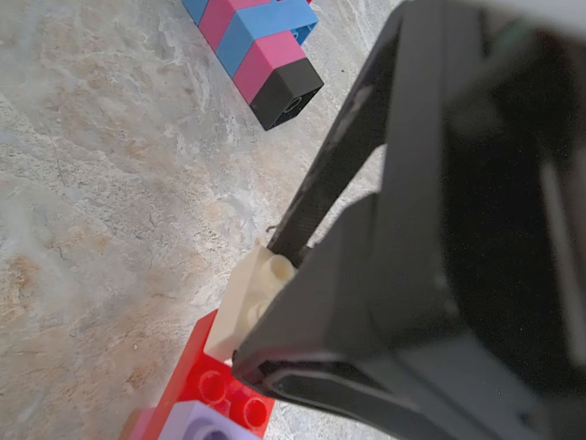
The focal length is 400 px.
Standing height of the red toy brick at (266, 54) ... 2.5 centimeters.
